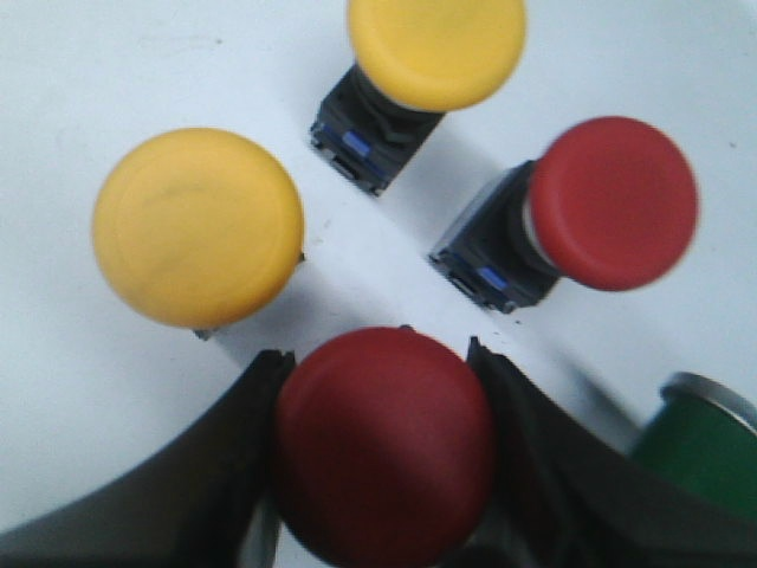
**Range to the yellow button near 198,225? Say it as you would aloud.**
One hundred seven millimetres

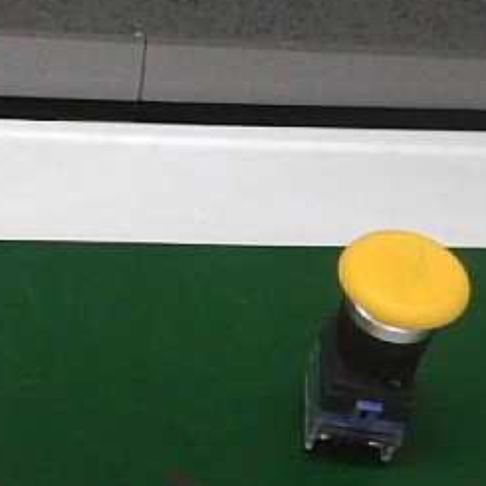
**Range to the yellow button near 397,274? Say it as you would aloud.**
Two hundred eighty-seven millimetres

